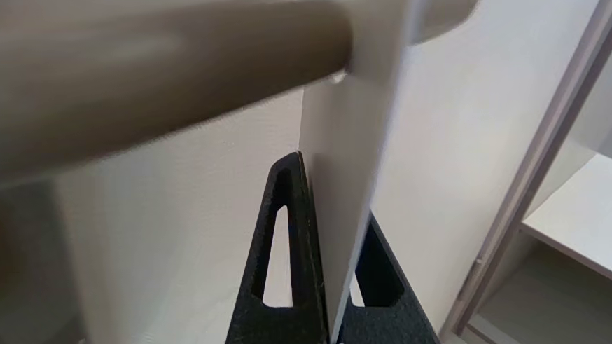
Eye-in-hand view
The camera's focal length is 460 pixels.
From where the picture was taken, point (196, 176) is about 19.5 cm away.
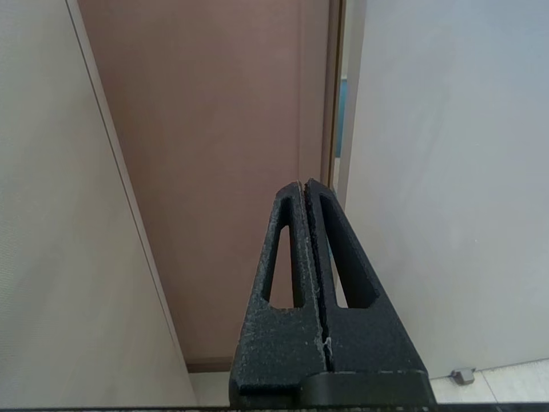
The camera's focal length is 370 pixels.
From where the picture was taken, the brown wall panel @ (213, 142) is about 56.7 cm away.
